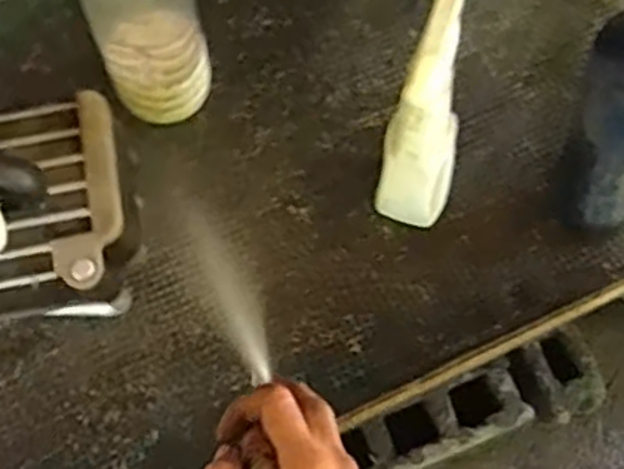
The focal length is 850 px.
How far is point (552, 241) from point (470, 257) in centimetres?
7.4

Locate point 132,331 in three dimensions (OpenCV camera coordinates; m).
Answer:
(-0.154, 0.084, 0.740)

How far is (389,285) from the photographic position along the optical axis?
0.755 meters

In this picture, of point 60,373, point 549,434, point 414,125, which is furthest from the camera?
point 549,434

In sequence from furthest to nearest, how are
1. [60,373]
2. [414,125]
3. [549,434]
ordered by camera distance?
1. [549,434]
2. [60,373]
3. [414,125]

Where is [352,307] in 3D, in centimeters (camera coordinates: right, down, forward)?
(3.5, 6.5, 74.6)

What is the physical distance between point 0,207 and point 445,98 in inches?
12.72

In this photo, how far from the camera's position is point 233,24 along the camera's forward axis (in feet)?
2.852

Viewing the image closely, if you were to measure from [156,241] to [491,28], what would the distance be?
391mm

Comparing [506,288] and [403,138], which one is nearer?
[403,138]

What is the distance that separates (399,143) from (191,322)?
241mm

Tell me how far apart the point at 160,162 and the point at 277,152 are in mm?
109

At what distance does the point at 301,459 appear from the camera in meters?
0.458

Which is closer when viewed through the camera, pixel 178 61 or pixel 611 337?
pixel 178 61

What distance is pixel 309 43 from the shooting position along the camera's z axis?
0.862 metres

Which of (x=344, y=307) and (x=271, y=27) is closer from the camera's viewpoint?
(x=344, y=307)

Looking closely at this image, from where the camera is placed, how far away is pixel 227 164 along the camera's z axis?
0.813m

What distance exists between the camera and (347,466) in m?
0.471

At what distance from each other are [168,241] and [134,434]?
174mm

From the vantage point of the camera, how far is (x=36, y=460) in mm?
695

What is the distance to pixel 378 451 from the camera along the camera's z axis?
4.051 feet

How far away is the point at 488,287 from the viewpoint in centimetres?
74.5

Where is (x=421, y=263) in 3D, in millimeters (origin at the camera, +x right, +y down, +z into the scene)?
(99, 26, 761)
